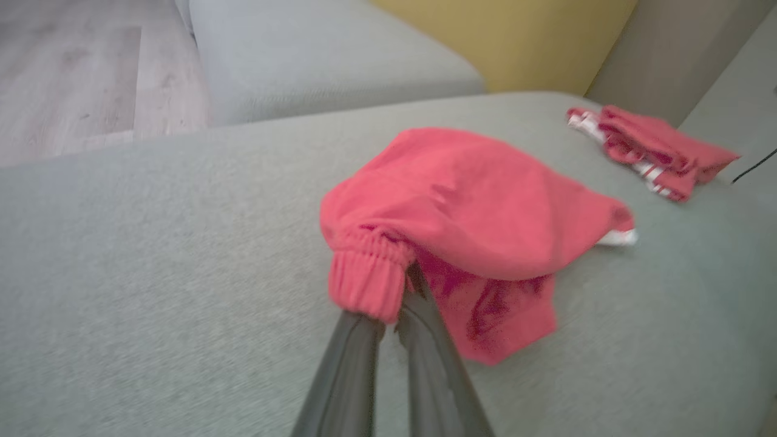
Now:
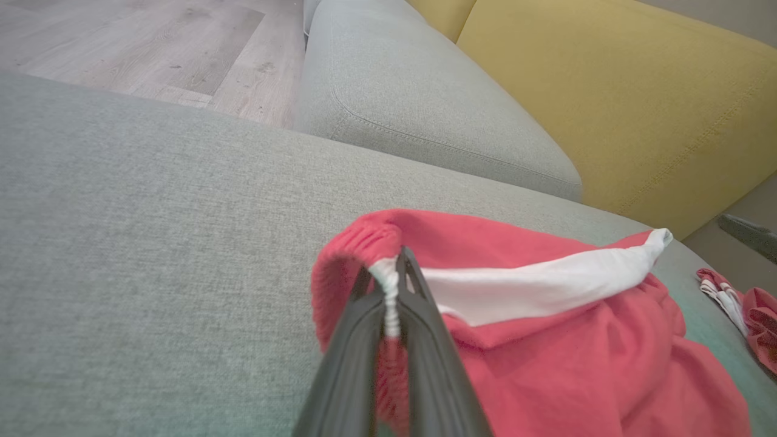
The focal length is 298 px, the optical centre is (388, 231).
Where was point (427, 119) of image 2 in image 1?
[324, 74]
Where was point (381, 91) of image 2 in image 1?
[276, 65]
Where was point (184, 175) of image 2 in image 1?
[158, 182]
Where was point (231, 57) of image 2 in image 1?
[130, 84]
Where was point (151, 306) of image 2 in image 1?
[179, 247]
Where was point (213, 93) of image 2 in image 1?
[133, 126]
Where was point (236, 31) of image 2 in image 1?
[122, 56]
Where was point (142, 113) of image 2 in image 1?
[105, 157]
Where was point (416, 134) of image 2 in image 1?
[320, 90]
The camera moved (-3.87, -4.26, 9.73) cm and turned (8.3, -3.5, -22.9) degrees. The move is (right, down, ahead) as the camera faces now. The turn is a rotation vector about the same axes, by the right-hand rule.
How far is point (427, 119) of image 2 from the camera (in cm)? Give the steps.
Same point in image 1: (324, 74)
Lens distortion: small
Without the rotation = (324, 74) rotated by (-8.3, 3.5, 22.9) degrees = (399, 117)
Disparity in x = 399 − 427 = -28 px
Pixels from centre = 399 − 388 = 11 px
Depth = (focal length × move right − pixels from centre × move ahead) ÷ disparity = (298 × (-3.87) − 11 × 9.73) ÷ (-28) = (-1153.26 − 107.03) ÷ (-28) = -1260.29 ÷ (-28) = 45.0 cm
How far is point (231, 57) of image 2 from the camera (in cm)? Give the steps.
Same point in image 1: (130, 84)
Lens distortion: too large to triangulate
Depth by eye ≈ 114.6 cm
